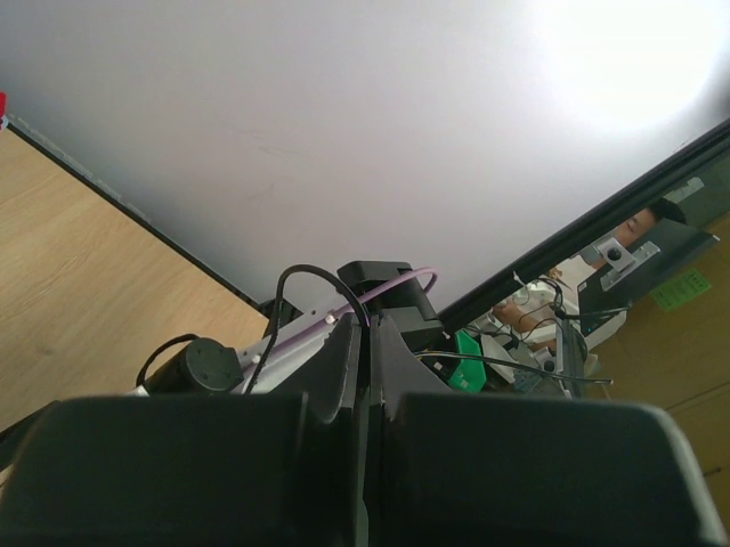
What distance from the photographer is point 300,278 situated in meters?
0.97

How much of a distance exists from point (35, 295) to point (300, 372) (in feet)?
2.24

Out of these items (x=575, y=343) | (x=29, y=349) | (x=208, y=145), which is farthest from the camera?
(x=575, y=343)

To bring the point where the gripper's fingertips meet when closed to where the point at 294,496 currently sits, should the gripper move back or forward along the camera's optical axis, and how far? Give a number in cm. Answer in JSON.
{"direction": "back", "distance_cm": 11.1}

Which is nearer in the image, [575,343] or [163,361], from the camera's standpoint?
[163,361]

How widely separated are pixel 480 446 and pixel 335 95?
76.6 centimetres

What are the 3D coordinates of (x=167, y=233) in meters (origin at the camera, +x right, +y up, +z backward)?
(-0.407, 0.086, -0.912)

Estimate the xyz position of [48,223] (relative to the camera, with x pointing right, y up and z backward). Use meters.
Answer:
(-0.493, 0.079, -0.687)

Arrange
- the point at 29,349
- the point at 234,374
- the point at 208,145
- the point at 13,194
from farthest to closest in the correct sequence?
the point at 208,145 > the point at 13,194 > the point at 29,349 > the point at 234,374

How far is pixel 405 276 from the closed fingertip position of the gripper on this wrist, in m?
0.34

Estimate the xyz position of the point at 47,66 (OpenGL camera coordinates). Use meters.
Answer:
(-0.535, 0.350, -0.742)

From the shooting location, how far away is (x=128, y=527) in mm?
29

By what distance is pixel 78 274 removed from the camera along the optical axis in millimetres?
674

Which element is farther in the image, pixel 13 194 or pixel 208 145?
pixel 208 145

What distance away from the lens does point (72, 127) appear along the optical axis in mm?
798

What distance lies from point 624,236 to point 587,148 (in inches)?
7.74

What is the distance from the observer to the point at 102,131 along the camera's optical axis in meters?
0.80

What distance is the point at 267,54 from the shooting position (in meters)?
0.70

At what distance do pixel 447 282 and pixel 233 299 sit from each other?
17.14 inches

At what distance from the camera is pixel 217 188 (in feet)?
2.78

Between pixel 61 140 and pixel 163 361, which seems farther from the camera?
pixel 61 140

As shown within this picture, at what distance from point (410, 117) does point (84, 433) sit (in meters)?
0.77

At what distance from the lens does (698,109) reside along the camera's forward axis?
70.0 centimetres

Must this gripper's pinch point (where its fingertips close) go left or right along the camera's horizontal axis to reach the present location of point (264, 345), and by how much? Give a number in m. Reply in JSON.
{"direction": "left", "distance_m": 0.103}

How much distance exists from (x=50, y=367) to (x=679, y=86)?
38.92 inches

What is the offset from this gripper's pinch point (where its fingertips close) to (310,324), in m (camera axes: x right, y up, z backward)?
(-0.050, -0.032, -0.307)

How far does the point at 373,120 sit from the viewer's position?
2.458 feet
